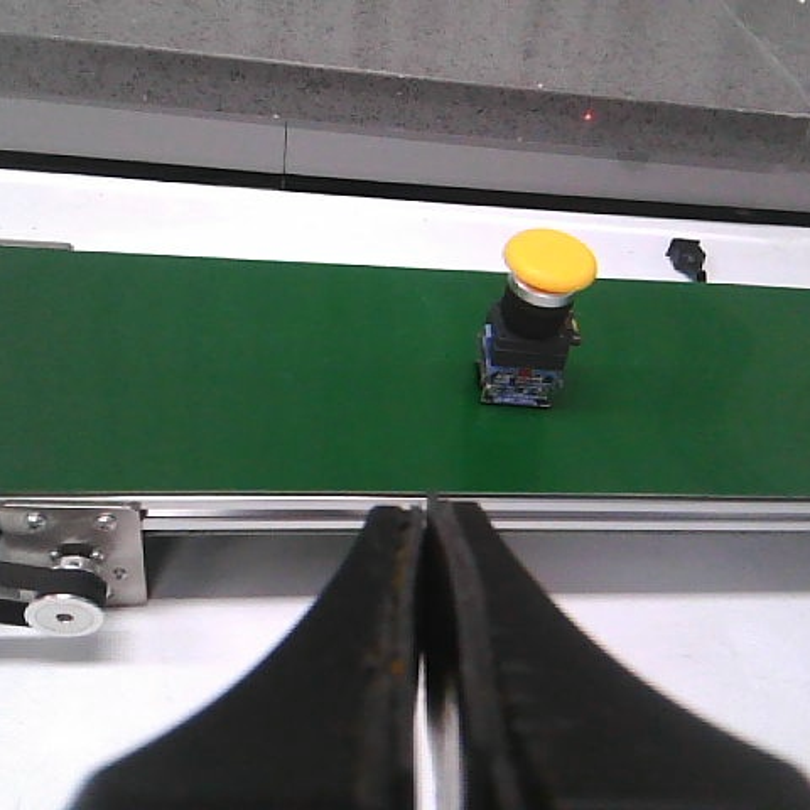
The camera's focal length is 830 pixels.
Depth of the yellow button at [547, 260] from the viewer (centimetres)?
32.3
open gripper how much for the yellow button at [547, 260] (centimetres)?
3.6
